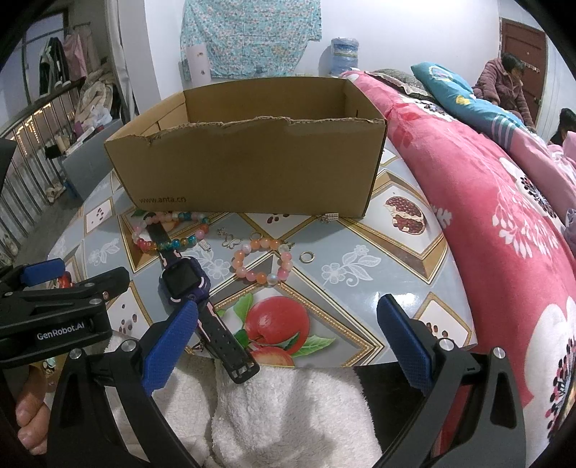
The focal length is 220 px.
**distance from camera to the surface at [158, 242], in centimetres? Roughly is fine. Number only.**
22

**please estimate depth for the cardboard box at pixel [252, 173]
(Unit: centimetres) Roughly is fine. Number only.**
20

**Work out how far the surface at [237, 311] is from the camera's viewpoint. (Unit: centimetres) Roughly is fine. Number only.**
17

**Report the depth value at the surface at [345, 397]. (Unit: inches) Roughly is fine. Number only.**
5

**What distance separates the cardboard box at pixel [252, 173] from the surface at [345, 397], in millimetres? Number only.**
205

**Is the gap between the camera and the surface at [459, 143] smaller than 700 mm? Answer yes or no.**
yes

